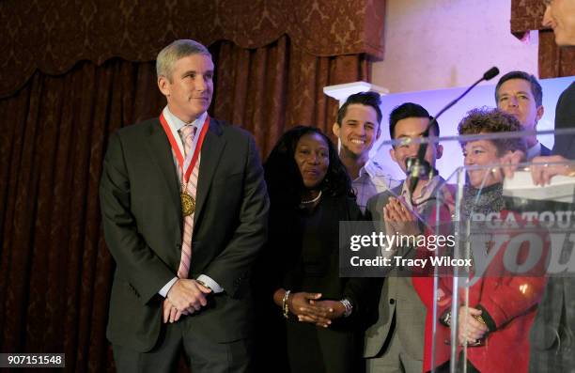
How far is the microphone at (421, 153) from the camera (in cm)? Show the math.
Edges: (496, 66), (408, 188)
True size across the line of sight ≈ 33.3 cm
Size in pixels = √((496 − 408)² + (188 − 66)²) = 150 px
Focal length ≈ 750 px
Distance = focal length × true size / size in pixels = 750 × 33.3 / 150 = 166.5 cm
